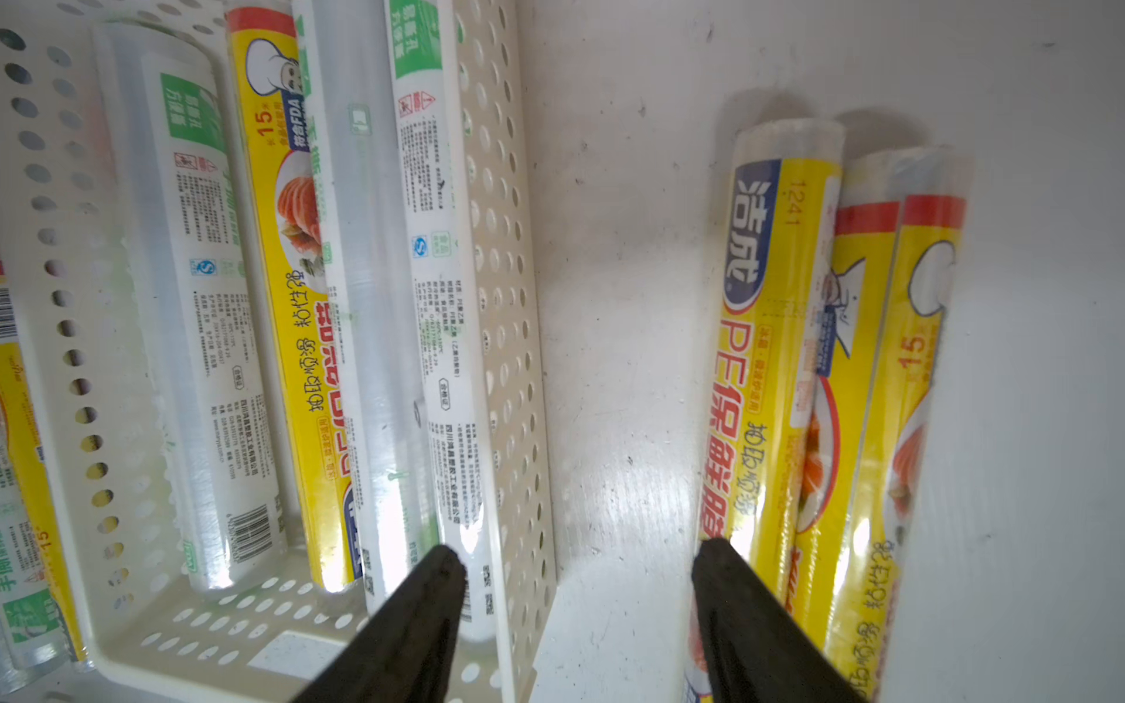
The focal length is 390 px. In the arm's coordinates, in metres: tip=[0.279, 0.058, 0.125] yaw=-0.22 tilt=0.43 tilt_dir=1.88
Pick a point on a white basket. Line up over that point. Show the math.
White basket: pixel (177, 645)
Where the gripper would land: (616, 427)
Gap right in the picture ≈ -0.239 m
Gap up in the picture ≈ -0.119 m
Picture right, in the arm's axes = (cos(yaw), sin(yaw)) = (cos(-0.22), sin(-0.22)) = (0.976, -0.218)
Picture up, in the arm's axes = (-sin(yaw), cos(yaw)) = (0.218, 0.976)
Move = gap right × picture right + gap up × picture up = -0.239 × (0.976, -0.218) + (-0.119) × (0.218, 0.976) = (-0.259, -0.064) m
Target = tip + move = (0.279, 0.058) + (-0.259, -0.064) = (0.020, -0.006) m
Distance to move = √((-0.259)² + (-0.064)²) = 0.267 m
Already lined up (within 0.02 m)? 0.267 ≥ 0.02, so no
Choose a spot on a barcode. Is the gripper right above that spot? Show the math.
Barcode: pixel (252, 538)
Where the gripper would land: (616, 427)
Gap right in the picture ≈ -0.230 m
Gap up in the picture ≈ -0.079 m
Picture right, in the arm's axes = (cos(yaw), sin(yaw)) = (cos(-0.22), sin(-0.22)) = (0.976, -0.218)
Picture up, in the arm's axes = (-sin(yaw), cos(yaw)) = (0.218, 0.976)
Move = gap right × picture right + gap up × picture up = -0.230 × (0.976, -0.218) + (-0.079) × (0.218, 0.976) = (-0.242, -0.027) m
Target = tip + move = (0.279, 0.058) + (-0.242, -0.027) = (0.037, 0.031) m
Distance to move = √((-0.242)² + (-0.027)²) = 0.244 m
Lined up (within 0.02 m)? 0.244 ≥ 0.02, so no
